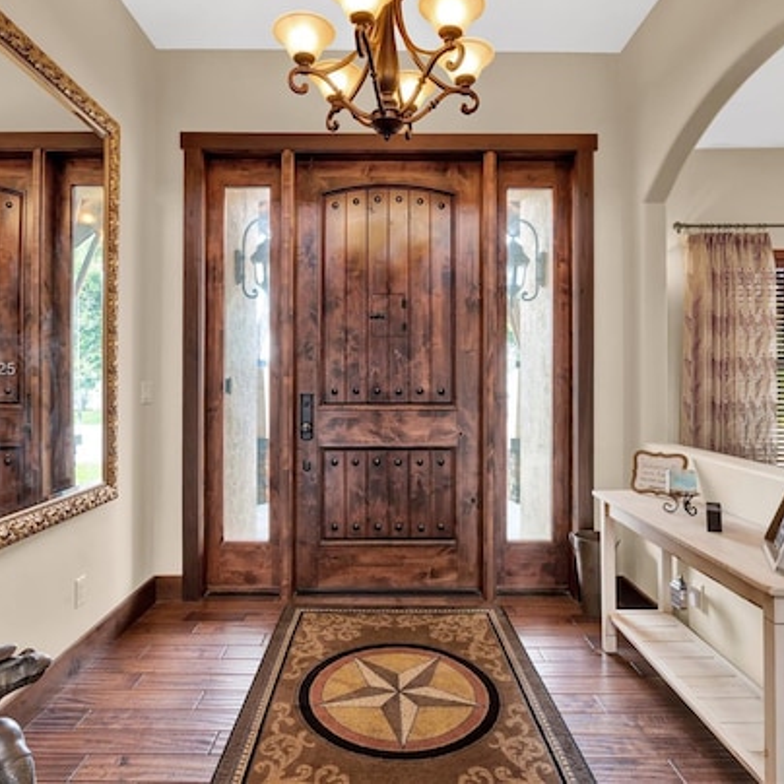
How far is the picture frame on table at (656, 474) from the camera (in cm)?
272.9
